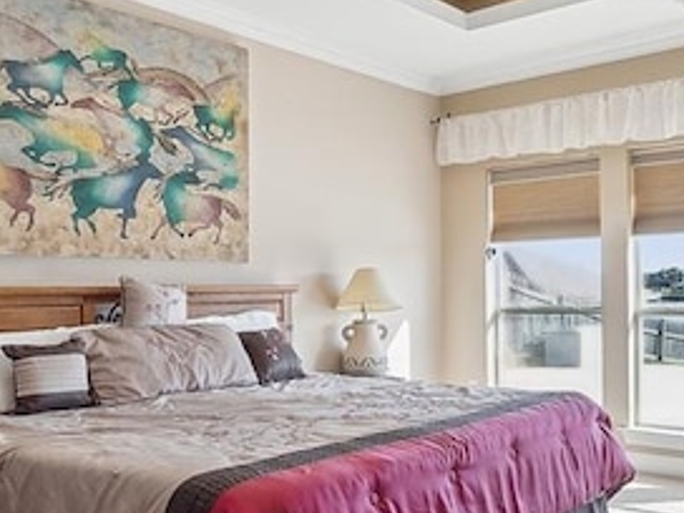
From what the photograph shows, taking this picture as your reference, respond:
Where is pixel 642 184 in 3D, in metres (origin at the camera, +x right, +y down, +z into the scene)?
(2.06, -0.49, 5.11)

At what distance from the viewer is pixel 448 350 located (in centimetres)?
609

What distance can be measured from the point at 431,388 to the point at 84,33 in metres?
2.46

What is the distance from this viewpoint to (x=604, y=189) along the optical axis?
205 inches

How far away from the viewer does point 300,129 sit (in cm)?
516

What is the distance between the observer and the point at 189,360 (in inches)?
147

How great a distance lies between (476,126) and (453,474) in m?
3.75

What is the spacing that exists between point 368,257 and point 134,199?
1.88 m

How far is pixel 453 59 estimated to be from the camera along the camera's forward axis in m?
5.51

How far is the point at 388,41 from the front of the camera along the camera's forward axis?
5.15m

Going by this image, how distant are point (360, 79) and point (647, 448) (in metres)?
3.23

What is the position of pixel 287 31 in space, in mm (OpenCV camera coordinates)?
(-321, -1416, 4992)

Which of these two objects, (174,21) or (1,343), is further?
(174,21)

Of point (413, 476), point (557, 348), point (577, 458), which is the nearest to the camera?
point (413, 476)

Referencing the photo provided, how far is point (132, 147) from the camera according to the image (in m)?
4.20

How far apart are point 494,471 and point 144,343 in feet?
5.80

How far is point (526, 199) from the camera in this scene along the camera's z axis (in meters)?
5.75

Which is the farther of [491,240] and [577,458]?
[491,240]

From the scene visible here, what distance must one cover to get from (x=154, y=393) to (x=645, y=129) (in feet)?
11.3

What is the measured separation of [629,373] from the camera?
5.09 metres

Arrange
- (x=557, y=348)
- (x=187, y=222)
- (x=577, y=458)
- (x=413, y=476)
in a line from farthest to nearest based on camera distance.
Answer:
(x=557, y=348) → (x=187, y=222) → (x=577, y=458) → (x=413, y=476)

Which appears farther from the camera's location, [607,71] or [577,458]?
[607,71]

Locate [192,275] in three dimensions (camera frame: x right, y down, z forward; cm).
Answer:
(-83, 11, 452)
